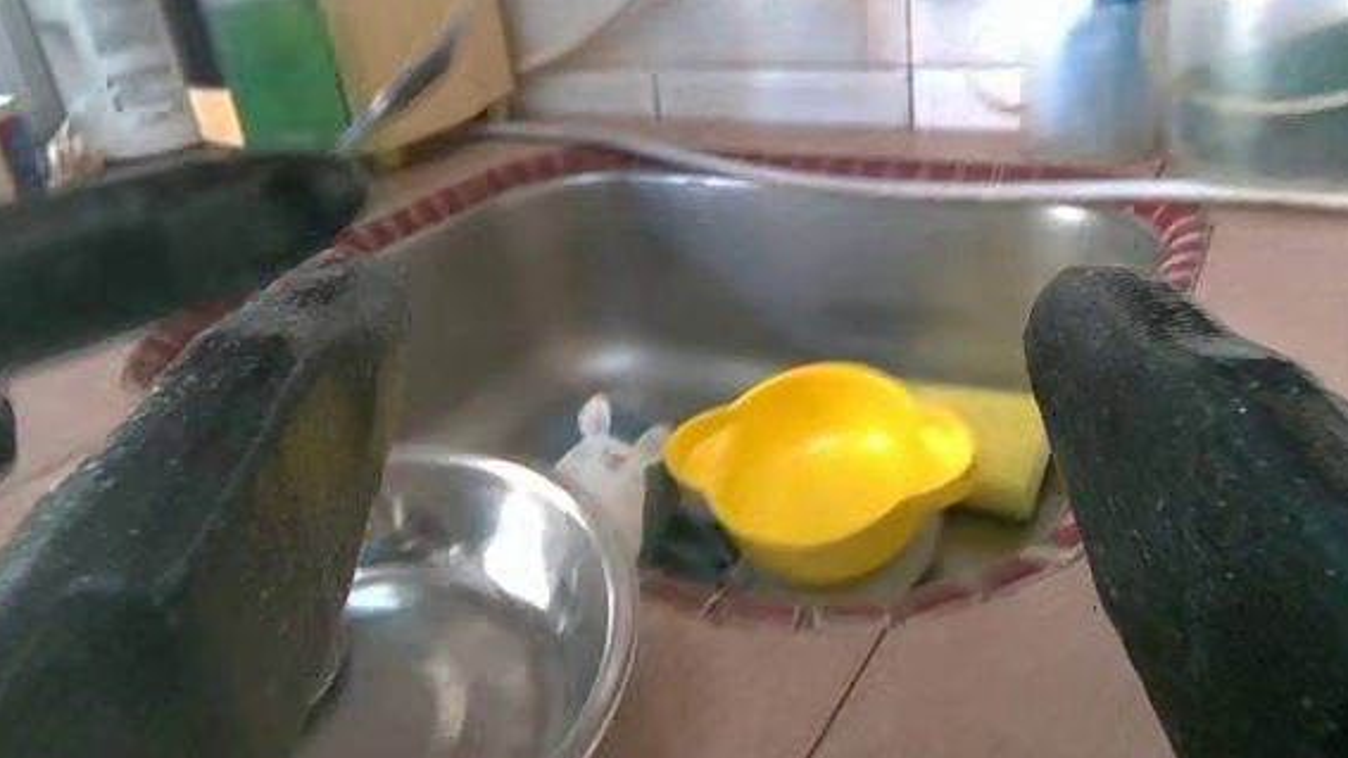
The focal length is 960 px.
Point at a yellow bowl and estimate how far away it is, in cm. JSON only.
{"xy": [826, 464], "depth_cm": 47.5}
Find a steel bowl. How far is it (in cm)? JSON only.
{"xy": [493, 602], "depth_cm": 23.8}
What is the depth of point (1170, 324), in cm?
8.0
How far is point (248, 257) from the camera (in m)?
0.194
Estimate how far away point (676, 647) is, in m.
0.224
